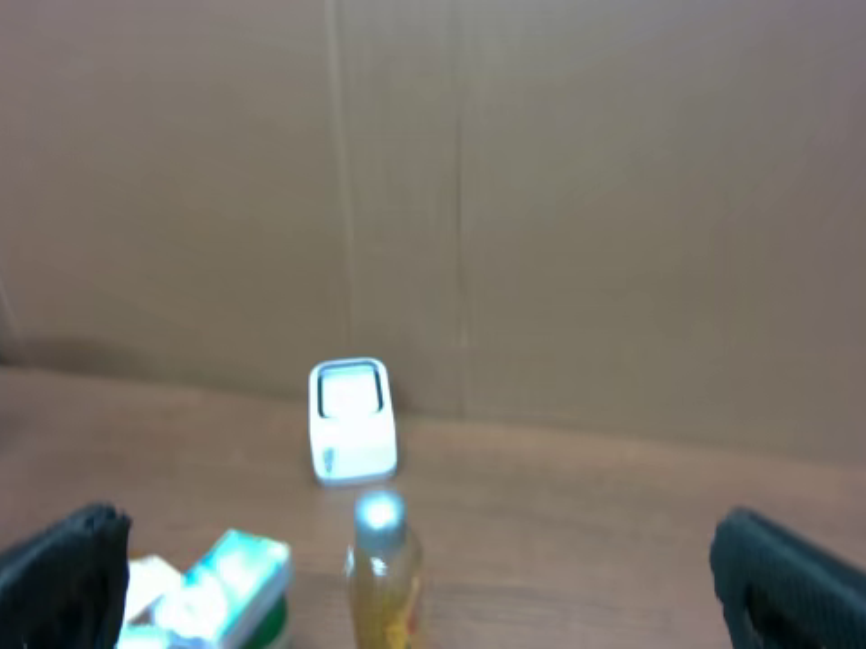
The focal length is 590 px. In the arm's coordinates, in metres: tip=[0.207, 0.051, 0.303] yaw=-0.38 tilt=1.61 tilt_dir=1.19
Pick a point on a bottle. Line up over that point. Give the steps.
Bottle: pixel (386, 556)
Spot straight below the gripper: below the image
Error right in the image ≈ -0.036 m
Error up in the image ≈ 0.190 m
Image right, in the arm's axes = (cos(yaw), sin(yaw)) = (cos(-0.38), sin(-0.38)) = (0.929, -0.371)
Image up, in the arm's axes = (-sin(yaw), cos(yaw)) = (0.371, 0.929)
Move = error right × image right + error up × image up = -0.036 × (0.929, -0.371) + 0.190 × (0.371, 0.929) = (0.037, 0.190) m
New position = tip + move = (0.207, 0.051) + (0.037, 0.190) = (0.244, 0.241) m
Length of the move = √(0.037² + 0.190²) = 0.194 m
Already lined up (within 0.02 m)? 0.194 ≥ 0.02, so no
